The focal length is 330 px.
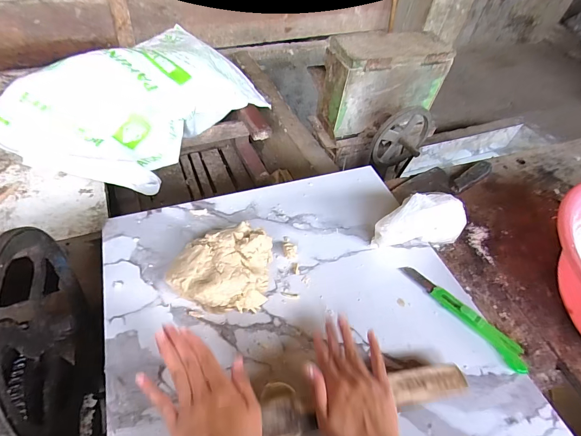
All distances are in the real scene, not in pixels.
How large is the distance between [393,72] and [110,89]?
0.74 metres

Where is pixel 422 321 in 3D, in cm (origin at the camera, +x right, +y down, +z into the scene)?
(18.6, 14.5, 46.8)

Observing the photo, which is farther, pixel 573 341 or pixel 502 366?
pixel 573 341

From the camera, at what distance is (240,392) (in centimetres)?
33.0

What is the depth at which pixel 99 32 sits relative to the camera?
1202mm

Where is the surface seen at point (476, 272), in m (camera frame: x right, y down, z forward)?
(0.301, 0.088, 0.539)

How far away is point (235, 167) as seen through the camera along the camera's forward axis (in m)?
1.20

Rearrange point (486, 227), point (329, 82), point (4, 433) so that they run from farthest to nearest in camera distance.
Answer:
point (329, 82)
point (486, 227)
point (4, 433)

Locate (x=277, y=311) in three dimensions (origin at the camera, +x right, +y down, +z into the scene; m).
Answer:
(-0.018, 0.129, 0.459)

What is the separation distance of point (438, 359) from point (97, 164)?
0.84 m

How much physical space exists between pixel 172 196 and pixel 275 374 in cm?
81.9

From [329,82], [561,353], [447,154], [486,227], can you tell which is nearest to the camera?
[561,353]

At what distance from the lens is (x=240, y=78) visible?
3.508 feet

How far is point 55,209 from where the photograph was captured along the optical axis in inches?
31.04

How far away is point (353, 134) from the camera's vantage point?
1.02 meters

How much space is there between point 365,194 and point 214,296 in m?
0.33

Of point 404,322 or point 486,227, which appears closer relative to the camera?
point 404,322

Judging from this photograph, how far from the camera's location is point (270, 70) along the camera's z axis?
151.5cm

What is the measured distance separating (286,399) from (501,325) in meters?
0.34

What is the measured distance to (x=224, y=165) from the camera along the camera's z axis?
3.937 ft

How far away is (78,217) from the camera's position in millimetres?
779

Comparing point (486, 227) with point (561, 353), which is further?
point (486, 227)

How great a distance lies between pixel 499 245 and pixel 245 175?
0.81m
